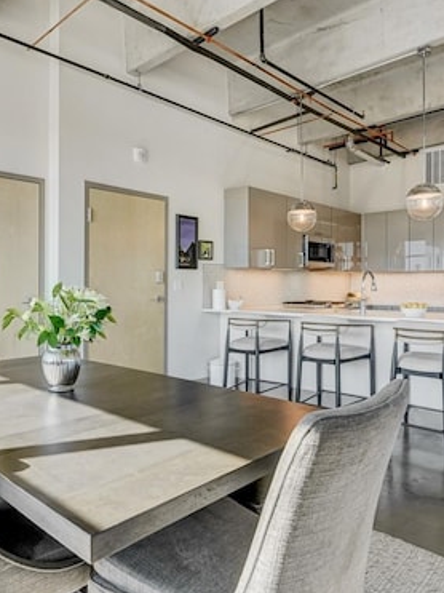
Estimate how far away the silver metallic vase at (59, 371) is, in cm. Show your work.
Edges: (61, 345), (61, 392)
Real size ≈ 19.0 cm
Apparent size = 392 - 345 = 47 px
Focal length ≈ 480 px
Distance from the camera = focal length * real size / apparent size = 480 * 19.0 / 47 = 194.0 cm
